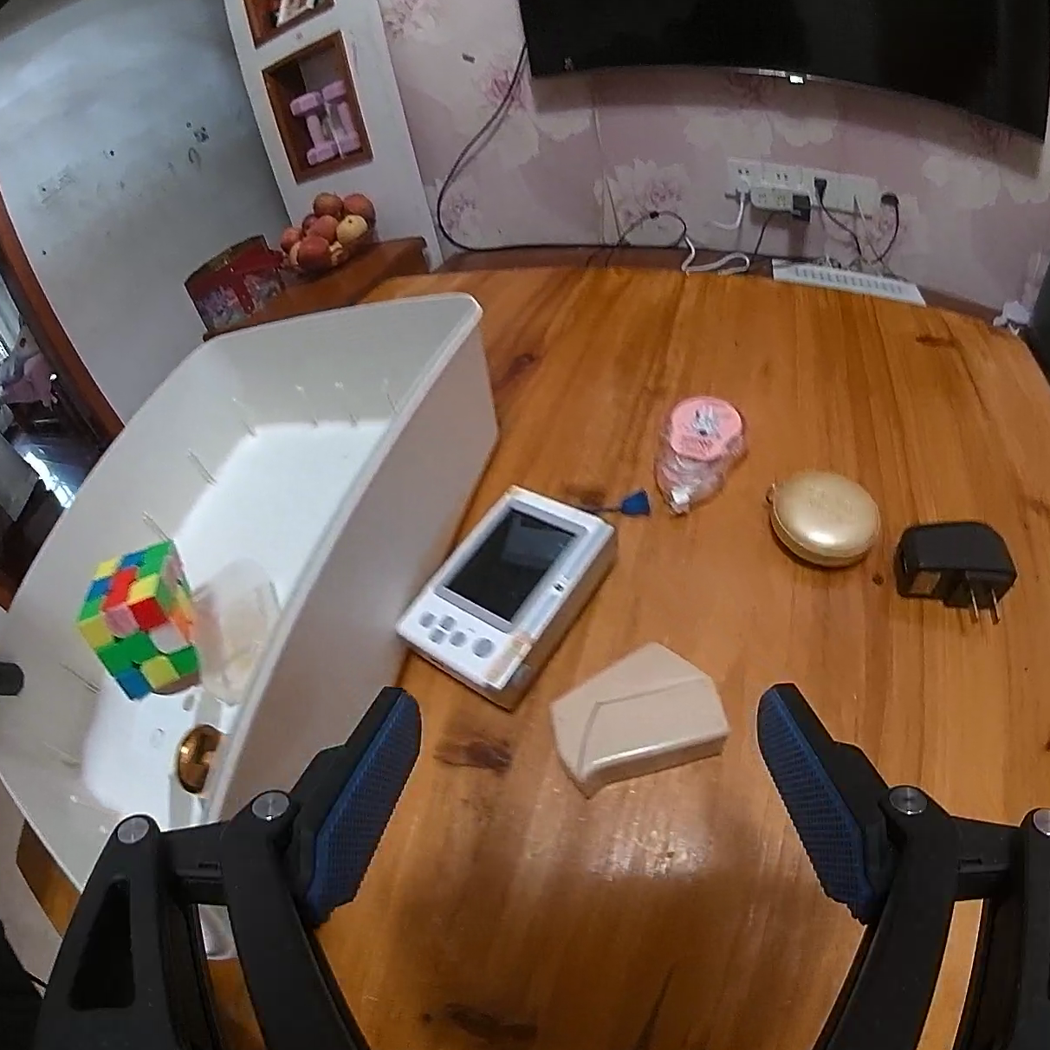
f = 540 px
- viewer distance to the beige case (cm): 18
- the gold-capped bottle camera depth (cm): 16
- the beige case maximum length (cm): 6
- d(the gold-capped bottle at (195, 752), the beige case at (636, 729)) (cm): 18
